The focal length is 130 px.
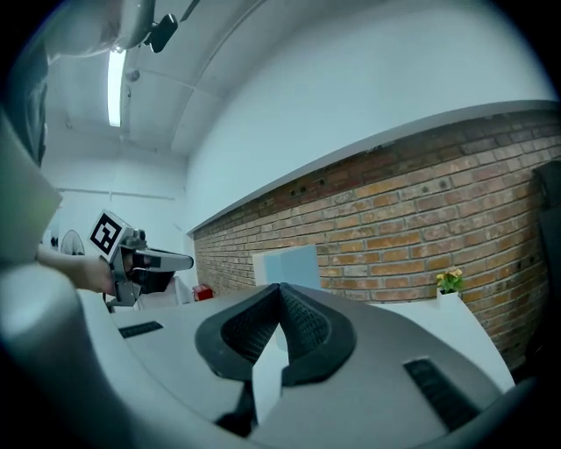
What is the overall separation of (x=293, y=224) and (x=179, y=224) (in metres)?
2.457

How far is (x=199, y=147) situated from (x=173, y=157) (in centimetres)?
92.4

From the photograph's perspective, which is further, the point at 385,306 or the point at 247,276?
the point at 247,276

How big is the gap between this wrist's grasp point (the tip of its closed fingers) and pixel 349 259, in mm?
582

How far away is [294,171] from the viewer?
2.075 feet

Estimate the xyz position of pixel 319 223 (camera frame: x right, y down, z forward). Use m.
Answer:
(0.206, 0.013, 0.679)

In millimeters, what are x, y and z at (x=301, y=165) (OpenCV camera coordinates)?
(101, -261, 592)

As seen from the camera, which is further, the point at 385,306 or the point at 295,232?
the point at 295,232

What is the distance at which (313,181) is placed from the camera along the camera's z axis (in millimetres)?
710

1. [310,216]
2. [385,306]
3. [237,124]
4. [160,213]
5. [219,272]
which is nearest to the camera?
[385,306]

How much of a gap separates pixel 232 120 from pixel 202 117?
1.147 m

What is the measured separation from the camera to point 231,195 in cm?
101.1

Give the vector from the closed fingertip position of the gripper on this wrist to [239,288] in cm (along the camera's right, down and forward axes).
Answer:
(-38.2, 59.2, 104.8)

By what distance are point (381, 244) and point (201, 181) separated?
2000mm

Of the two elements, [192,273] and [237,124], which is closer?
[237,124]

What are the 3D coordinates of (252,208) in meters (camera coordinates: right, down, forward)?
(-0.223, -0.101, 1.054)

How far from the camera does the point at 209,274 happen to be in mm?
1697

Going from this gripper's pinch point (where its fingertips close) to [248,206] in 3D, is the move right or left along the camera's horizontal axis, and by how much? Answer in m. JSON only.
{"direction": "left", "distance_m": 0.263}

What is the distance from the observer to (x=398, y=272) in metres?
0.420

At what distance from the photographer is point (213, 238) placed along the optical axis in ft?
5.210

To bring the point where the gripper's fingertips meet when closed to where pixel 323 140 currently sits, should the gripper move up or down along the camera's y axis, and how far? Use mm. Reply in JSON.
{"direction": "up", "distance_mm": 409}

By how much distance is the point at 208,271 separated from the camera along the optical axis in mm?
1715

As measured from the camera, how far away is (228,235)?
1315 millimetres

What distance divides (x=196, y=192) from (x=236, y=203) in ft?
3.807

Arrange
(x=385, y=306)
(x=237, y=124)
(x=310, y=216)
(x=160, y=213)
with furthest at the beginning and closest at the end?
(x=160, y=213) → (x=237, y=124) → (x=310, y=216) → (x=385, y=306)

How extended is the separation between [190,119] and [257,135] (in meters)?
1.856

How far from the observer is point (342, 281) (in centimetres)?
57.8
